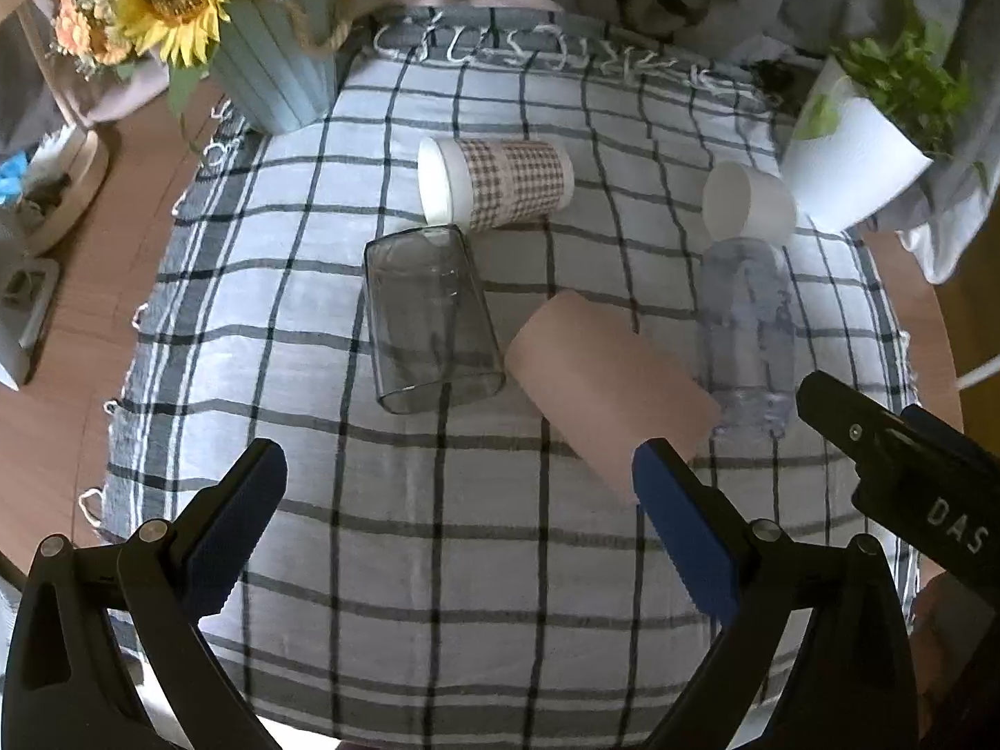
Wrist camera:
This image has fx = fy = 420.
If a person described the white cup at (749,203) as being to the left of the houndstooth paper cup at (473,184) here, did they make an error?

Yes

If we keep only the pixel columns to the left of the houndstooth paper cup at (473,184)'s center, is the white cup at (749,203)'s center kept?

No

